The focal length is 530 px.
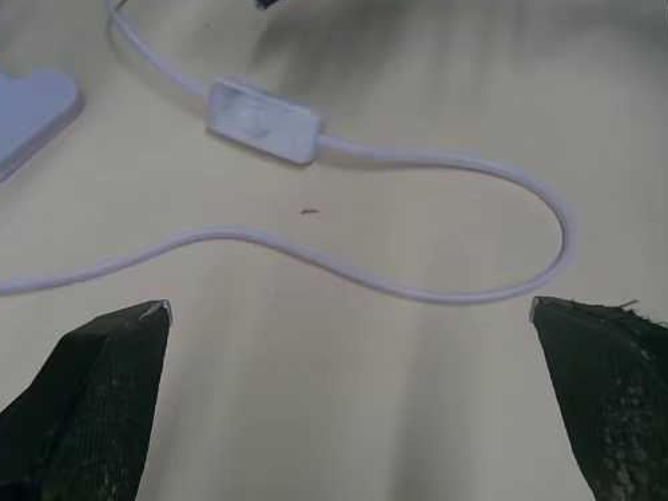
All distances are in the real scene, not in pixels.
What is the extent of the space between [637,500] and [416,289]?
0.425 feet

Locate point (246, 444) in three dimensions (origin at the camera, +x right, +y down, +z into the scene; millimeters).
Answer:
(-28, 61, 163)

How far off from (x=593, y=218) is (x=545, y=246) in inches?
1.13

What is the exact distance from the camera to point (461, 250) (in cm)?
21.4

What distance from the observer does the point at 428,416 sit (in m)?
0.171

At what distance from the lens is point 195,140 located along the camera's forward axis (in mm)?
250

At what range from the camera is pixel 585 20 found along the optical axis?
1.072ft

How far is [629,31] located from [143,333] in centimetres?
34.4

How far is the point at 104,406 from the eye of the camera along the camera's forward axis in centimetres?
6.9

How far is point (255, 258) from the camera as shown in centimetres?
20.8

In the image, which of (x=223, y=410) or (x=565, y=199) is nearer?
(x=223, y=410)

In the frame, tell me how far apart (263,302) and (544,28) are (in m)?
0.246

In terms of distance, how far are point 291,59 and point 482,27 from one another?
0.117 m

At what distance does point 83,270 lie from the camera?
7.83 inches

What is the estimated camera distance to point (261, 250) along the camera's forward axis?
0.691 ft

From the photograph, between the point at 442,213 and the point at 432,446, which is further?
the point at 442,213

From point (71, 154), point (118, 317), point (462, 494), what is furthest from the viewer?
point (71, 154)

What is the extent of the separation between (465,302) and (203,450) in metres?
0.106

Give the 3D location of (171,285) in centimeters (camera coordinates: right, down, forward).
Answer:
(-6.2, 1.3, 19.9)

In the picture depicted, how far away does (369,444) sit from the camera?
0.541ft

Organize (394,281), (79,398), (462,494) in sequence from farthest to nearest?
1. (394,281)
2. (462,494)
3. (79,398)

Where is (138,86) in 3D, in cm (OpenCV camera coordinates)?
(-10.3, -8.7, 27.5)

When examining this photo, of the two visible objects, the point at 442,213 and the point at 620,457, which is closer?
the point at 620,457
